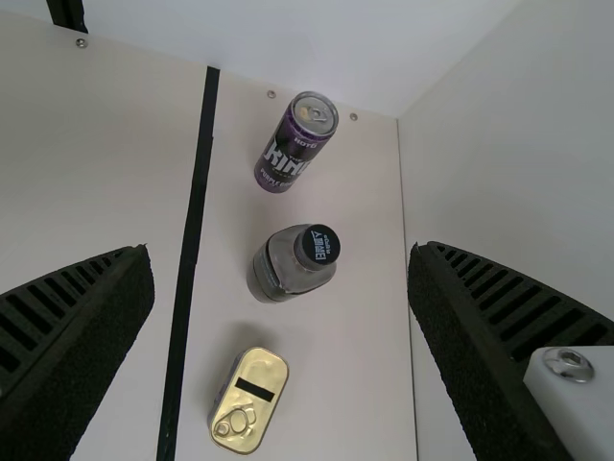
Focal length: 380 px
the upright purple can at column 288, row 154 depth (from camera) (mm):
428
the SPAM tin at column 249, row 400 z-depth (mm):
388
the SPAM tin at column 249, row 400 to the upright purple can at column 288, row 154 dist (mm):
267
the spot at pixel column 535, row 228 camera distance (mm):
380
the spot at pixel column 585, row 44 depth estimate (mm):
357
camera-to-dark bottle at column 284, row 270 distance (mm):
358
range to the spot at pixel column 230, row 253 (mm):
474
